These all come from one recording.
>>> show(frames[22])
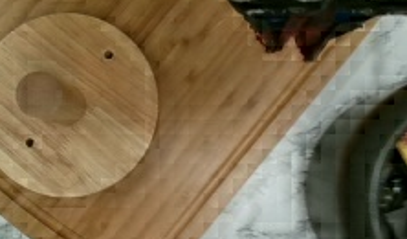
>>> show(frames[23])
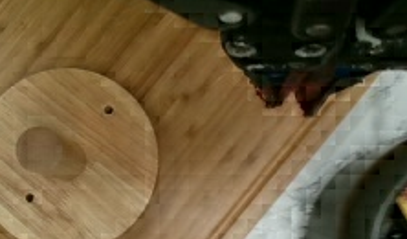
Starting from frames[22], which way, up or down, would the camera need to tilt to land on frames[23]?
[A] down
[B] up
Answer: B
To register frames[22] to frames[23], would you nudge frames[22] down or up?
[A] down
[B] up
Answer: A
